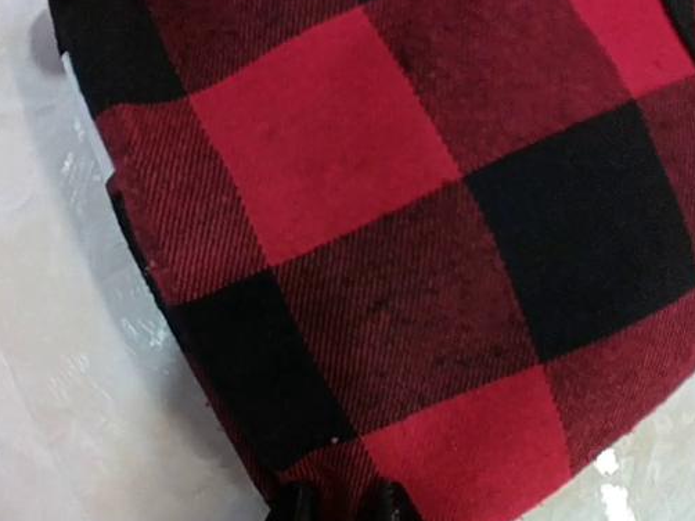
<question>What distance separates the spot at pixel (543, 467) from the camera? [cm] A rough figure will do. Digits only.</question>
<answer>8</answer>
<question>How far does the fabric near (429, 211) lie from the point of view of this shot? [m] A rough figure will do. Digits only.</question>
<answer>0.08</answer>
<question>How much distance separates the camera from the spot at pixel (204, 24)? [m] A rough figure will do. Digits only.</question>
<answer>0.08</answer>
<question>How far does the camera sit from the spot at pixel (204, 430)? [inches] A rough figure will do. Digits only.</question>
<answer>4</answer>
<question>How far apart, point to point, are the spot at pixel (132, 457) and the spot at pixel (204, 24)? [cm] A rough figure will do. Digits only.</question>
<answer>10</answer>
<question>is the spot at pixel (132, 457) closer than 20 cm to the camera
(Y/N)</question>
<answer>Y.</answer>
